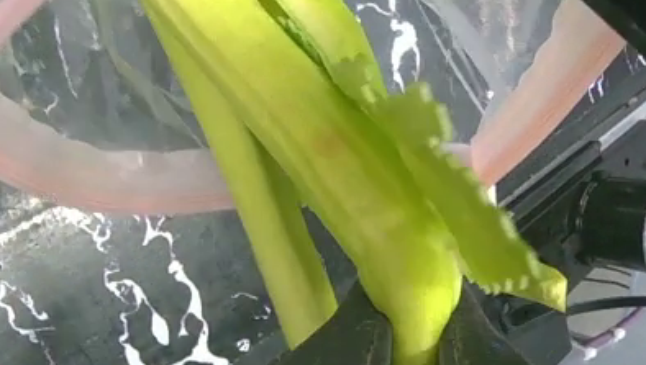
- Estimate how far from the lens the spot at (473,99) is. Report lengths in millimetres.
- 401 millimetres.
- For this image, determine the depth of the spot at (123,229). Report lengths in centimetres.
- 29.7 centimetres.
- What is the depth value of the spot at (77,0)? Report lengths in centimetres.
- 27.8 centimetres.
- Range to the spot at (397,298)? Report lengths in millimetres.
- 107 millimetres.
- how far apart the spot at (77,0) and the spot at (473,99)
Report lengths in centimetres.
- 21.6 centimetres.
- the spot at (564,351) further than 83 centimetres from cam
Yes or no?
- No.
